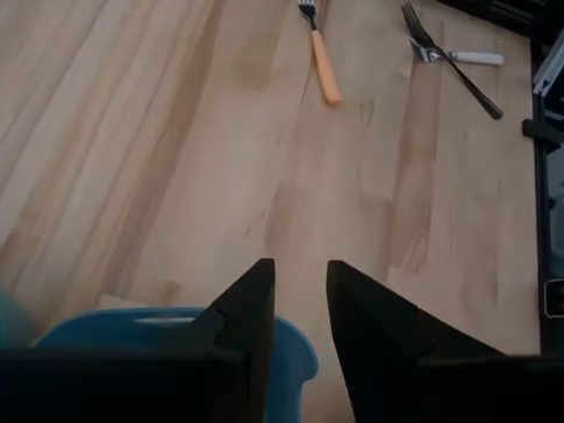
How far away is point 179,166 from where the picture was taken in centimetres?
40.0

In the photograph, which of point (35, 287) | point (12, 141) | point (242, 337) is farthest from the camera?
point (12, 141)

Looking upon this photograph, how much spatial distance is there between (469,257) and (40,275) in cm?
45.4

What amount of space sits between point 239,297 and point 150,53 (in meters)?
0.435

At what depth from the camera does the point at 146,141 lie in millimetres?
400

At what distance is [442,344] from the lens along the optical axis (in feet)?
0.200

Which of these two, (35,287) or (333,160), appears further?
(333,160)

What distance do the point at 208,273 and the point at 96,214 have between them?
12.2 cm

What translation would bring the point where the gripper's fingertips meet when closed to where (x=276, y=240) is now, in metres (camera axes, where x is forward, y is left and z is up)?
(0.290, 0.013, -0.010)

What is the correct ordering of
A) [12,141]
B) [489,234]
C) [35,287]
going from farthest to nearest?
[489,234] > [12,141] > [35,287]

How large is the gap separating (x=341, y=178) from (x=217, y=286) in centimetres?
18.8

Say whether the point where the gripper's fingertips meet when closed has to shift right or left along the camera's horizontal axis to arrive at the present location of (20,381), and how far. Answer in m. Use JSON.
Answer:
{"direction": "left", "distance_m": 0.031}

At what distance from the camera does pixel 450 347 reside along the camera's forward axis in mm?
60

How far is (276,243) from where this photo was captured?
1.309 ft

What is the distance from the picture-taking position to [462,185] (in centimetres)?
48.6

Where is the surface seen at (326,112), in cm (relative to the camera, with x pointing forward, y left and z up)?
(47.0, -5.4, 12.2)

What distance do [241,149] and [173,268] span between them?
0.150 meters

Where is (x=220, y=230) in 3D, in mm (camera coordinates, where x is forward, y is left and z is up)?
(388, 63, -20)

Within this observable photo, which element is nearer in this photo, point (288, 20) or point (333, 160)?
point (333, 160)

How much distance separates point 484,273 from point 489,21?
41.5 centimetres

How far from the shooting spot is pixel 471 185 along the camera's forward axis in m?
0.490

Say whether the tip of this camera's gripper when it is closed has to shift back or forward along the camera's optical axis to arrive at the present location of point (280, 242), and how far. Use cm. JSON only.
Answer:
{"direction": "forward", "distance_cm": 29.1}

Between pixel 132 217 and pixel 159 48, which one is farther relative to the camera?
pixel 159 48

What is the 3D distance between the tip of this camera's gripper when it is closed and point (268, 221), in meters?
0.296

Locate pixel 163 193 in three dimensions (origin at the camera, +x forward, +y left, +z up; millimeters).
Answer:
(387, 121, 19)

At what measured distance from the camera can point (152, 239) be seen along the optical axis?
14.51 inches

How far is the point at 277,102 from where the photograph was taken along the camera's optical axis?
457mm
